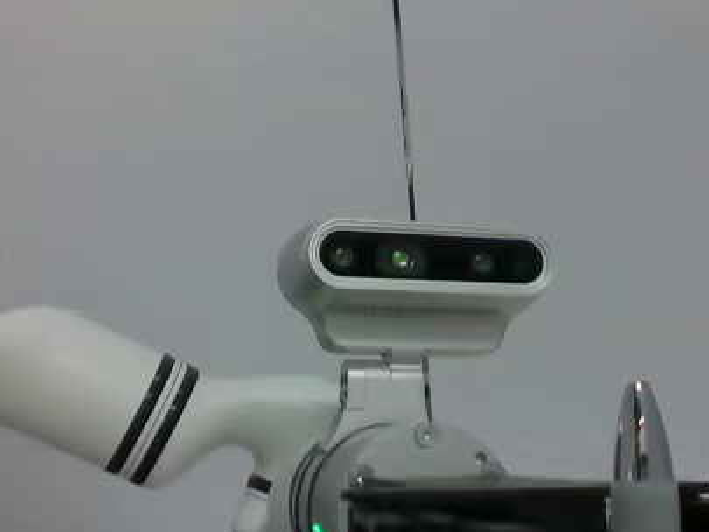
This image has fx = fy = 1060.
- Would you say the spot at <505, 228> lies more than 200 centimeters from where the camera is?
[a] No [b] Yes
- a
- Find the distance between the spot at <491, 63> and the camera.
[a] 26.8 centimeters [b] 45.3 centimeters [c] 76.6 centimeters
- c
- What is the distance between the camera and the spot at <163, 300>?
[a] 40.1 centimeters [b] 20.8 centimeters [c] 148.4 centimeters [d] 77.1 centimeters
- d
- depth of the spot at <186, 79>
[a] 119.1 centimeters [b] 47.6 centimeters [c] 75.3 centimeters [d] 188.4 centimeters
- c
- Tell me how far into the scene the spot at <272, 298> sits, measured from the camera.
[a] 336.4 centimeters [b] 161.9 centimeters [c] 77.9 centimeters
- c
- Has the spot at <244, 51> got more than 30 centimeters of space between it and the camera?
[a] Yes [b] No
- a
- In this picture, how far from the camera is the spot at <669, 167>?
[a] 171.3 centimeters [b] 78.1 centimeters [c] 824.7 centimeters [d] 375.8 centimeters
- b
